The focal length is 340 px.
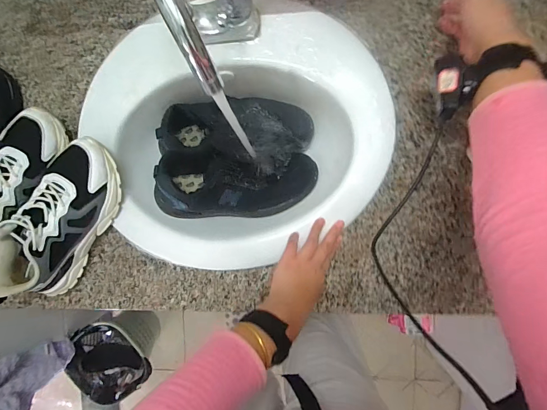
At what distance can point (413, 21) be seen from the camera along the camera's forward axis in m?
0.528

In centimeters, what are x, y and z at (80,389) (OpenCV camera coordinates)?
(-69.8, 66.4, 115.4)

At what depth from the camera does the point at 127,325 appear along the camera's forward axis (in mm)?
1140

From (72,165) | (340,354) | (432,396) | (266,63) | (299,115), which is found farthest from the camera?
(432,396)

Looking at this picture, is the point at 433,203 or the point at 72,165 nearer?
the point at 72,165

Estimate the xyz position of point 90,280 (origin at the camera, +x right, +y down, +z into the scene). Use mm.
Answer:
(-333, 138, 584)

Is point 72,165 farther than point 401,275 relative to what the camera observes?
No

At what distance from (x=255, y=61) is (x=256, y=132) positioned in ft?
0.400

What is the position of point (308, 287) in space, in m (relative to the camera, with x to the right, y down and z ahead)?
(0.047, 0.117, 0.480)

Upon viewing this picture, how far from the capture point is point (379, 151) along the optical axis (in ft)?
1.765

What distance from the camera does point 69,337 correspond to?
1112mm

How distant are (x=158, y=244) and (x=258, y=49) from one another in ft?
1.210

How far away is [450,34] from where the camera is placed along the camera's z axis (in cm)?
51.7

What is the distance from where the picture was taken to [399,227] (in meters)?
0.557

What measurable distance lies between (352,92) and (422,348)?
1.225 meters

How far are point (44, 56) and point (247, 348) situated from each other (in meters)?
0.575

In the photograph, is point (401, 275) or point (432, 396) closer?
point (401, 275)

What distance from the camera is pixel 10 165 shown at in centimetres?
47.5

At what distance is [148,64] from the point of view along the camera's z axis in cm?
52.4

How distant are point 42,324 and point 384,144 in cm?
107.1

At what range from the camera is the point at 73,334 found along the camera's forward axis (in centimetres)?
112.8

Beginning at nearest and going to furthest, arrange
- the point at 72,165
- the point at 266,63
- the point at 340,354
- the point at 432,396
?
the point at 72,165 < the point at 266,63 < the point at 340,354 < the point at 432,396

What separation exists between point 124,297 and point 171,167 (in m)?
0.258
